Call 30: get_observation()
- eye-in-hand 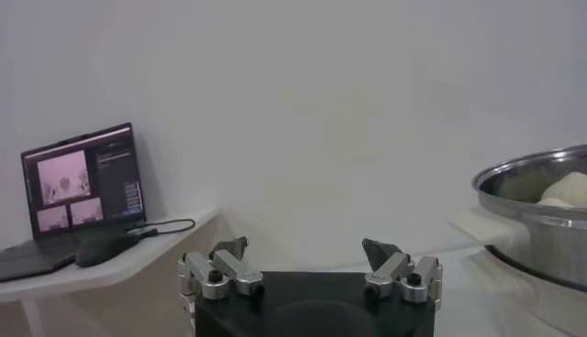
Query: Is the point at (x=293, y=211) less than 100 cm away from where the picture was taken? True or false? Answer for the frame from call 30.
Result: True.
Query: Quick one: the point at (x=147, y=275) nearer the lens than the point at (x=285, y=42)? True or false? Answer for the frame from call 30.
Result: False.
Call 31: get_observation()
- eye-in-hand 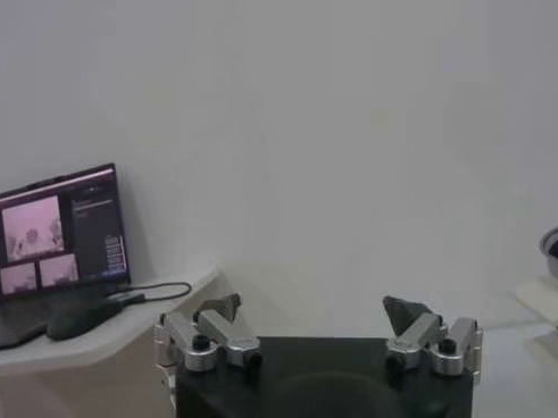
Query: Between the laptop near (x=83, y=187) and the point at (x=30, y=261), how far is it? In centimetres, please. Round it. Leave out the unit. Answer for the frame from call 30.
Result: 25
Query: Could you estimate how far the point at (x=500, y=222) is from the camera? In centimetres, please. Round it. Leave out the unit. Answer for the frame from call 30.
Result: 31
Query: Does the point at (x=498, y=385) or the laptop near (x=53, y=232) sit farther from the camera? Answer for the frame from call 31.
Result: laptop near (x=53, y=232)
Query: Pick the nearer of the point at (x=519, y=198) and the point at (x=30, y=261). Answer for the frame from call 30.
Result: point at (x=519, y=198)
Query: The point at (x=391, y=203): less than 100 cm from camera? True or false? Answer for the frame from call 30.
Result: True.
